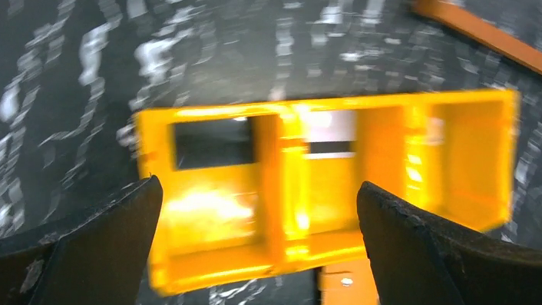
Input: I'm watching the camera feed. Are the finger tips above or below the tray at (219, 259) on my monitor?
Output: The finger tips appear above the tray at (219, 259) in the frame.
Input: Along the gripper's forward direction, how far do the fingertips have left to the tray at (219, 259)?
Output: Depth-wise, along the approach, the tray at (219, 259) lies in front of the fingers by 1.7in.
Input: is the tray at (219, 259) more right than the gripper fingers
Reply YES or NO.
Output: NO
